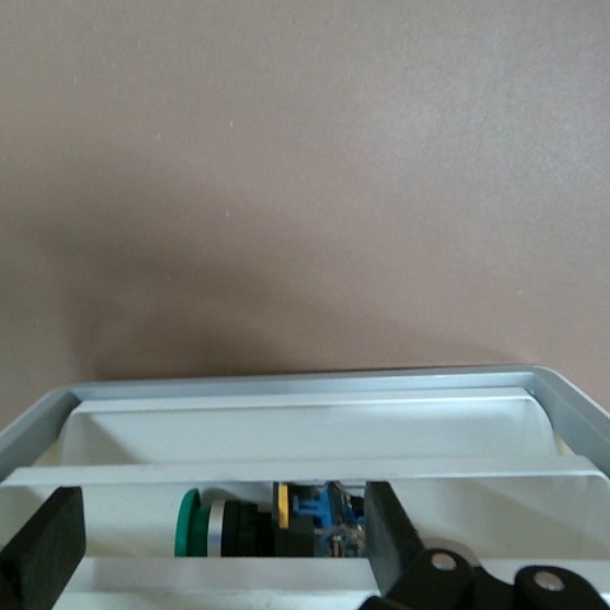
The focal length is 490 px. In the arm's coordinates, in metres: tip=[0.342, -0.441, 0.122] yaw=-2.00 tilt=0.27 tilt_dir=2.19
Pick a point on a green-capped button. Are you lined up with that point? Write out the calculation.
Green-capped button: pixel (261, 522)
Where the gripper would land: (269, 349)
Offset right in the image: about 0.009 m
Offset up in the image: about -0.024 m
Image right, in the arm's axes = (cos(yaw), sin(yaw)) = (cos(-2.00), sin(-2.00)) = (-0.416, -0.909)
Image up, in the arm's axes = (-sin(yaw), cos(yaw)) = (0.909, -0.416)
Move = offset right * image right + offset up * image up = 0.009 * (-0.416, -0.909) + (-0.024) * (0.909, -0.416) = (-0.026, 0.002) m
Goal = tip + move = (0.342, -0.441) + (-0.026, 0.002) = (0.316, -0.439) m
Distance to move = sqrt((-0.026)^2 + 0.002^2) = 0.026 m
Lined up (within 0.02 m)? 0.026 >= 0.02, so no
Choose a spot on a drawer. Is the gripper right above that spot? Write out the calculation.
Drawer: pixel (306, 469)
Where the gripper would land: (269, 349)
Offset right in the image: about 0.026 m
Offset up in the image: about -0.013 m
Image right, in the arm's axes = (cos(yaw), sin(yaw)) = (cos(-2.00), sin(-2.00)) = (-0.416, -0.909)
Image up, in the arm's axes = (-sin(yaw), cos(yaw)) = (0.909, -0.416)
Move = offset right * image right + offset up * image up = 0.026 * (-0.416, -0.909) + (-0.013) * (0.909, -0.416) = (-0.023, -0.018) m
Goal = tip + move = (0.342, -0.441) + (-0.023, -0.018) = (0.319, -0.459) m
Distance to move = sqrt((-0.023)^2 + (-0.018)^2) = 0.029 m
Lined up (within 0.02 m)? 0.029 >= 0.02, so no
